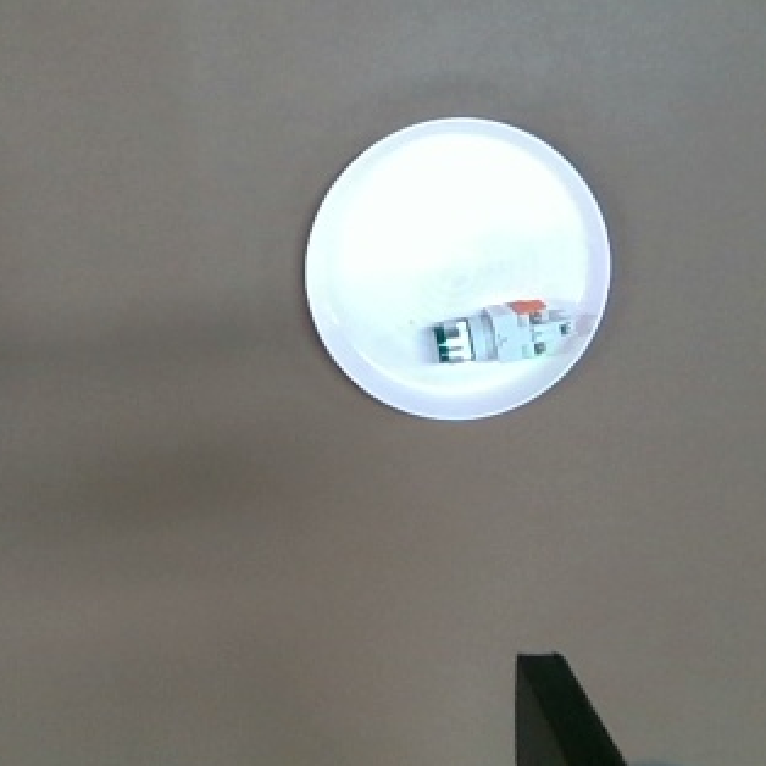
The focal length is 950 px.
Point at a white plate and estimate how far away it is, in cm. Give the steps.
Pixel: (459, 215)
Edge pixels: (306, 268), (608, 268)
Apparent size = 608 − 306 = 302 px
True size ≈ 18.5 cm
Distance = focal length × true size ÷ apparent size = 950 × 18.5 ÷ 302 = 58.2 cm
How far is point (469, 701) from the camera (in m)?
0.643
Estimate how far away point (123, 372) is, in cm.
61.3
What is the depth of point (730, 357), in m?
0.595
